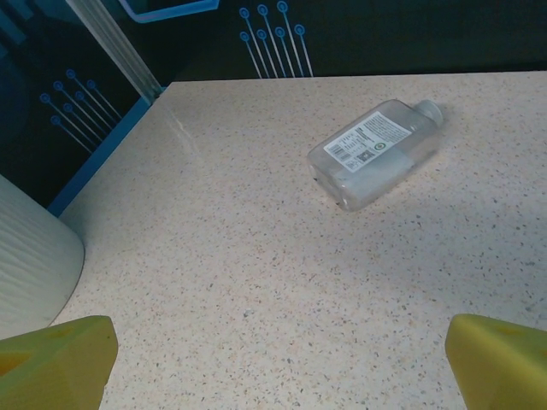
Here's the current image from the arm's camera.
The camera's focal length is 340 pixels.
Comparing the bottle with the white label, the longer one in reality is the bottle.
In order to be centred horizontally, the white label would have to be shifted to the left.
For the bottle at (357,164) to end up where the white label at (365,141) is, the camera-frame move is 0.014 m to the right, 0.030 m up and 0.021 m forward.
